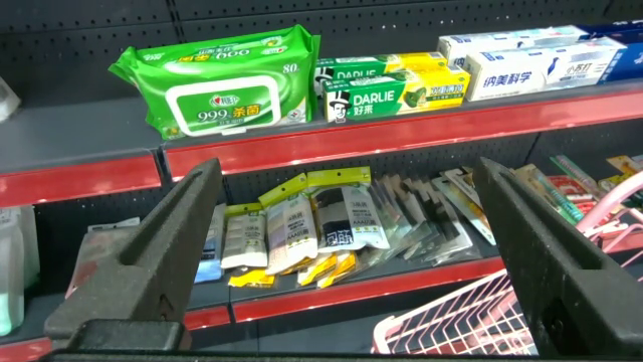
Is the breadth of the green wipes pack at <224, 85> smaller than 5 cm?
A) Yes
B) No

B

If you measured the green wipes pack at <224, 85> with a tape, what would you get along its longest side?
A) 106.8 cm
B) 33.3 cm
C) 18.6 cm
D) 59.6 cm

C

